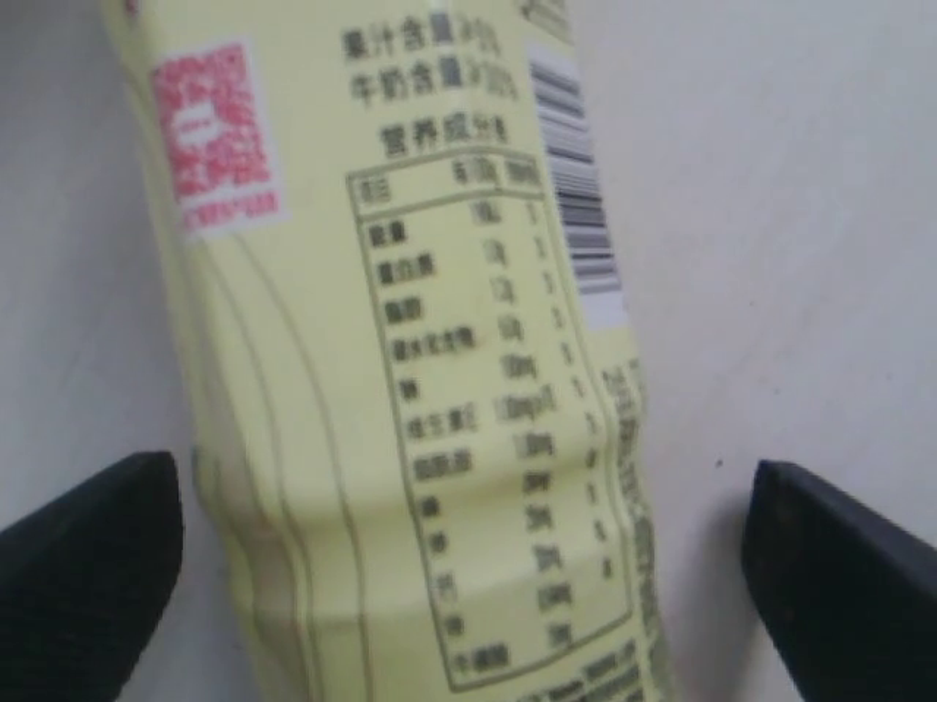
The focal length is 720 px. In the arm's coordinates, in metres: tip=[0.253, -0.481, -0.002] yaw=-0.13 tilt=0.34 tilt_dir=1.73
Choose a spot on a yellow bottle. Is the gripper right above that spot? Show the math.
Yellow bottle: at (394, 367)
Where the gripper would land: (475, 510)
Offset right in the image ≈ -0.005 m
Offset up in the image ≈ 0.029 m
Image right, in the arm's axes = (cos(yaw), sin(yaw)) = (cos(-0.13), sin(-0.13)) = (0.992, -0.130)
Image up, in the arm's axes = (-sin(yaw), cos(yaw)) = (0.130, 0.992)
Move = offset right × image right + offset up × image up = -0.005 × (0.992, -0.130) + 0.029 × (0.130, 0.992) = (-0.001, 0.029) m
Goal = tip + move = (0.253, -0.481) + (-0.001, 0.029) = (0.252, -0.452) m
Length of the move = √((-0.001)² + 0.029²) = 0.029 m
Lined up (within 0.02 m)? 0.029 ≥ 0.02, so no
